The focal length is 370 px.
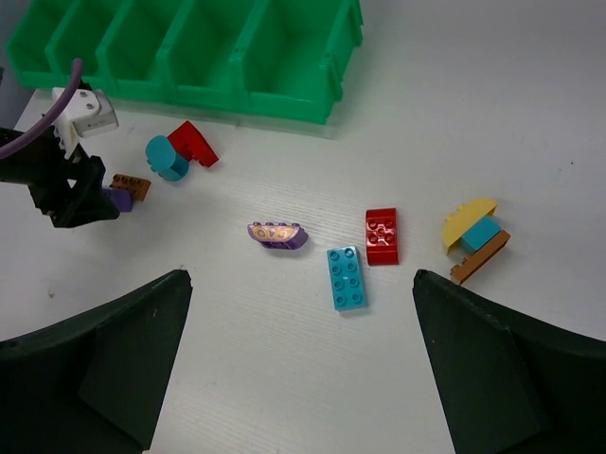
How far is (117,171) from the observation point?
1.846 feet

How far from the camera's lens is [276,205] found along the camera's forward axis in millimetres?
457

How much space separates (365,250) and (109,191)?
35.5cm

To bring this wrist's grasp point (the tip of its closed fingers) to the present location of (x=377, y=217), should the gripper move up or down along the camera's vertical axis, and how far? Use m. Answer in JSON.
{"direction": "up", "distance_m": 0.030}

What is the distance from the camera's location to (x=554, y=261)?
34.4 centimetres

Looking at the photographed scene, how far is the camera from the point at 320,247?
16.58 inches

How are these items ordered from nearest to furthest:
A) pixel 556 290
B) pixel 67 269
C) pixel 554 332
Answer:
pixel 554 332, pixel 556 290, pixel 67 269

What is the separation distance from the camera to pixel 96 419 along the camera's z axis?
0.275 feet

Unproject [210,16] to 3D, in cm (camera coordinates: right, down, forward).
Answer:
(-13.3, -31.1, 55.1)

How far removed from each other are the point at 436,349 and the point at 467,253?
0.275 meters

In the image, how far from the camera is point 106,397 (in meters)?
0.088

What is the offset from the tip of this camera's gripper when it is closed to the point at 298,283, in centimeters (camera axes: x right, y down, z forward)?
(-0.1, 4.3, 26.5)

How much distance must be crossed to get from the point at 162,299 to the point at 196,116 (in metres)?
0.478

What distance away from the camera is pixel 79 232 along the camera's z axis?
21.50 inches

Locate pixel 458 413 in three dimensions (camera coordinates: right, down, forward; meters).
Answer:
(0.045, 0.054, 0.105)

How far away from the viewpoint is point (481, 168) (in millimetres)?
394

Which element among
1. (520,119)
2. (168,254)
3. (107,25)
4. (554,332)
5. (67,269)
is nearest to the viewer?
(554,332)

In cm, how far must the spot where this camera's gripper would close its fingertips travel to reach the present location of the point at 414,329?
25.4

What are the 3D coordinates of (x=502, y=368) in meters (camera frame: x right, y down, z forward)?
(0.045, 0.031, 0.081)

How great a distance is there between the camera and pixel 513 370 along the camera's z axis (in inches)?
3.03

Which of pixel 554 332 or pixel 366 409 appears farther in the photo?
pixel 366 409

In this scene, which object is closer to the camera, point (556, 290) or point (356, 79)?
point (556, 290)

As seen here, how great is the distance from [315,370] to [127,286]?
0.274m

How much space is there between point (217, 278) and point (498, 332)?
0.395m

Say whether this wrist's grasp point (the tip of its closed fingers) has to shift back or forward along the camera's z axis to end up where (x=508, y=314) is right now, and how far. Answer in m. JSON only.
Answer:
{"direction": "back", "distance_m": 0.056}

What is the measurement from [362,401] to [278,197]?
0.244 m
